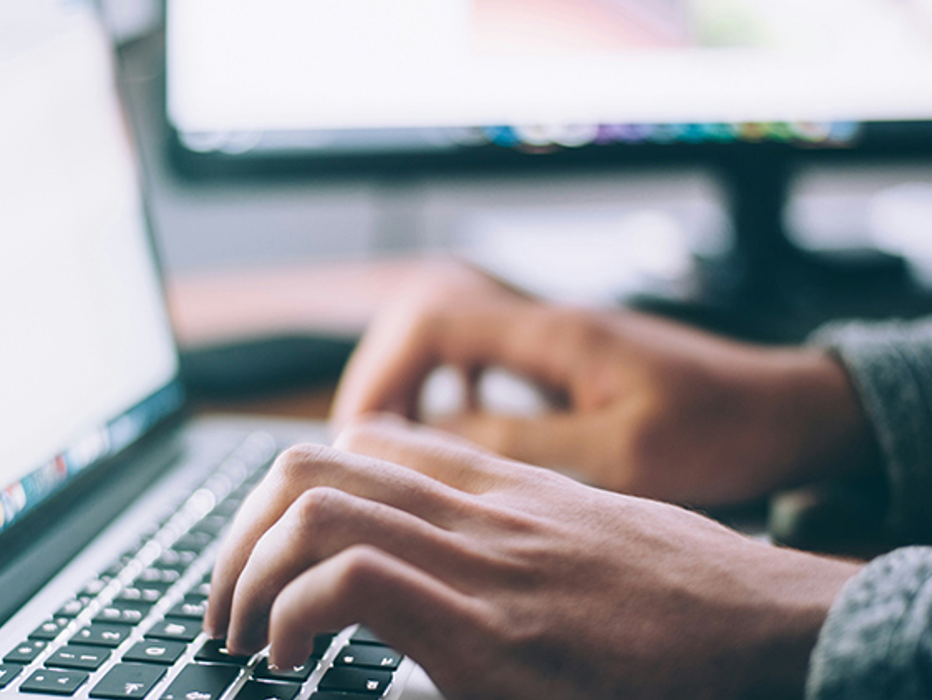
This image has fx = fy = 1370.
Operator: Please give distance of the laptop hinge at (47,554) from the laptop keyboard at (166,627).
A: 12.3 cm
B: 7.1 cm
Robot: B: 7.1 cm
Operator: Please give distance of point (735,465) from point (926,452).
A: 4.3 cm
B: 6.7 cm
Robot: B: 6.7 cm
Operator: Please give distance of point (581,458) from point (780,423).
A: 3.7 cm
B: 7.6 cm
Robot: B: 7.6 cm
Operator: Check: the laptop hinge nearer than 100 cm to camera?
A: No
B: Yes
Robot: B: Yes
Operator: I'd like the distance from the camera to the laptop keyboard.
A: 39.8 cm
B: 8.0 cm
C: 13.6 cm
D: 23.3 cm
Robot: A: 39.8 cm
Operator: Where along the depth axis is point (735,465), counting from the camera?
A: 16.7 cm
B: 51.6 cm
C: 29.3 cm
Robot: B: 51.6 cm
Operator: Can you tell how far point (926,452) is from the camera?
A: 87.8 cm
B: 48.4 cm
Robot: B: 48.4 cm
